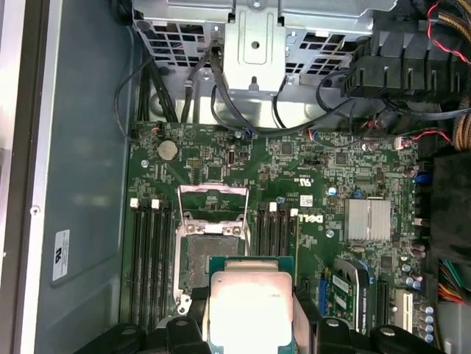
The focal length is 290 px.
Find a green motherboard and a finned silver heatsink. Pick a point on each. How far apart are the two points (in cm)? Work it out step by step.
Green motherboard: pixel (303, 184), depth ≈ 30.5 cm
Finned silver heatsink: pixel (366, 217), depth ≈ 29.5 cm
Difference in the image plane ≈ 7.0 cm
Depth difference = 30.5 - 29.5 = 1.0 cm
Straight-line distance = √(difference in the image plane² + depth difference²) = √(7.0² + 1.0²) = 7.1 cm
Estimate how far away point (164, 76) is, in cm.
32.4
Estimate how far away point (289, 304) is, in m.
0.150
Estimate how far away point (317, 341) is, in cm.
9.7
